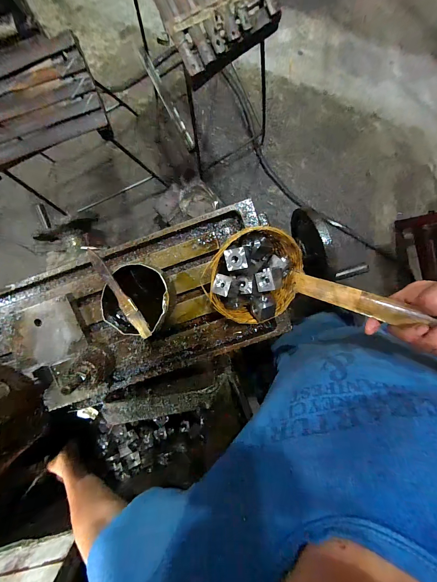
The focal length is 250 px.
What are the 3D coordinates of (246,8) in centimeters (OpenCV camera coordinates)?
(6.0, -61.0, 54.6)

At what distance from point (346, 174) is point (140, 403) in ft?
4.411

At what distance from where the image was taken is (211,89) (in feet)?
3.964

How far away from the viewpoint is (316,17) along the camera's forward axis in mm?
1208

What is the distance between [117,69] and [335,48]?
3.366 ft

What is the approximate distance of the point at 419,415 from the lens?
21.9 cm

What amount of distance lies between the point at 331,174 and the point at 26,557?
2.658m

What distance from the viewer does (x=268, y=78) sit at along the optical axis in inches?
47.21

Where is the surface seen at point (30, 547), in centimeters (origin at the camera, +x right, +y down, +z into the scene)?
(-107.7, 147.2, 145.1)

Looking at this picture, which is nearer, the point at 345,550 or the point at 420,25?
the point at 345,550

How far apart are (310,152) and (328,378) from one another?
1219mm

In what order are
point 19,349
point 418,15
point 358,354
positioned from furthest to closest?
point 418,15, point 19,349, point 358,354

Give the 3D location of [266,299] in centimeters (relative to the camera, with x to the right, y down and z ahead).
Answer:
(7.1, 1.2, 37.5)

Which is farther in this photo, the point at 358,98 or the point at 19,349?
the point at 358,98

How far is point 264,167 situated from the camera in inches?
47.97

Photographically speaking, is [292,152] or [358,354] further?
[292,152]

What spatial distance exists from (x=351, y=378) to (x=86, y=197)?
4.781ft

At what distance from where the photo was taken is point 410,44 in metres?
1.213

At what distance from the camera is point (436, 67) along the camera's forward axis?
3.908 ft

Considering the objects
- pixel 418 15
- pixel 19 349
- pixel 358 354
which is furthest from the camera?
pixel 418 15

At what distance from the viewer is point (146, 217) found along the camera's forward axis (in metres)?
1.291

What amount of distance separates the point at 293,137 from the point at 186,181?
55.5 cm

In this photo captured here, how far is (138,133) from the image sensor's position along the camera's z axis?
1.274 meters
